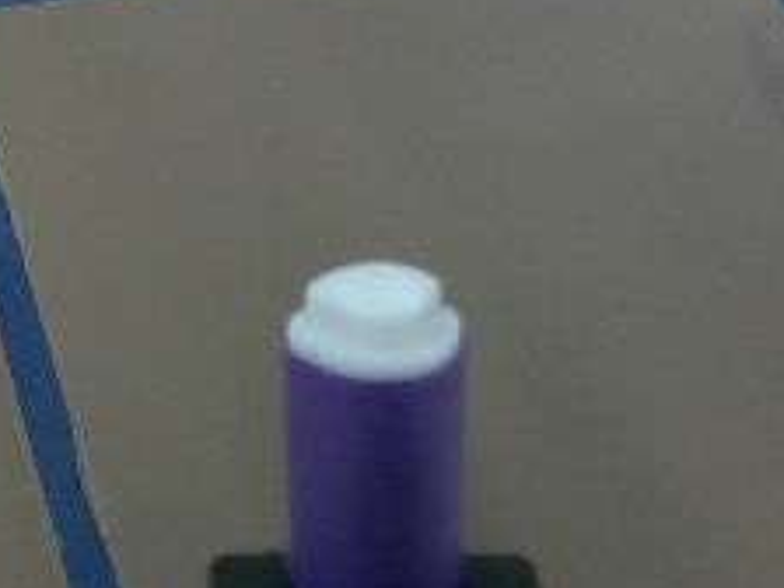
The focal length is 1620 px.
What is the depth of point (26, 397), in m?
0.353
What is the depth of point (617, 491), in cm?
36.4
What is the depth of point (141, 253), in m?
0.380
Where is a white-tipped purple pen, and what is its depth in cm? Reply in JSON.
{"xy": [379, 365], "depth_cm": 13.0}
